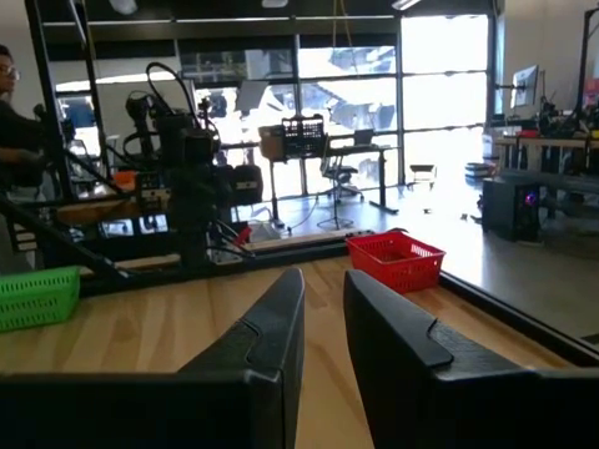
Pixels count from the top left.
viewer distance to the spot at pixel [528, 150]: 3.63m
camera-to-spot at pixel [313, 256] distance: 0.80m
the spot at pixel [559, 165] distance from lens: 3.36m
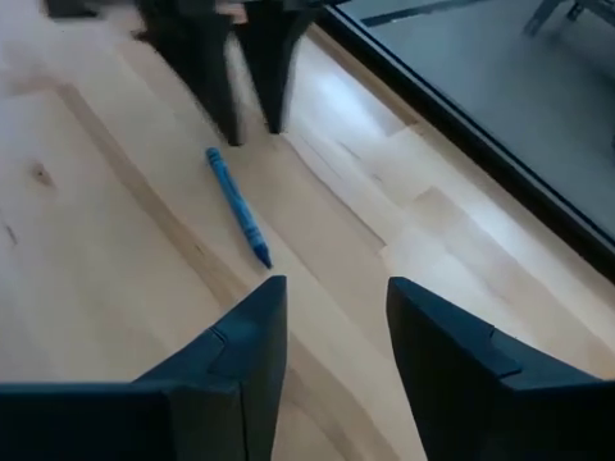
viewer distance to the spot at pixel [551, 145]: 1.87m
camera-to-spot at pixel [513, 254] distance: 0.30m
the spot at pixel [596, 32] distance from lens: 2.72m
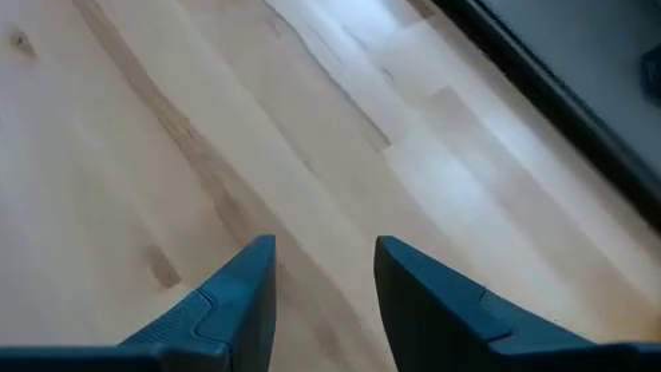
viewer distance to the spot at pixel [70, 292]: 0.17m
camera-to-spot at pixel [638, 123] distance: 1.81m
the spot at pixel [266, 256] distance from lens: 0.09m
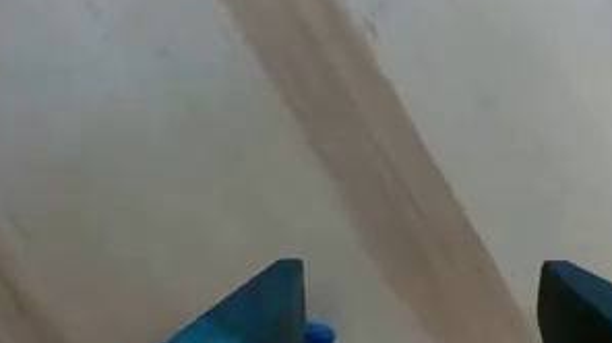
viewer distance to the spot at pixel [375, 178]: 0.13m
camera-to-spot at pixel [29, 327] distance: 0.12m
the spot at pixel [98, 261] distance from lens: 0.12m
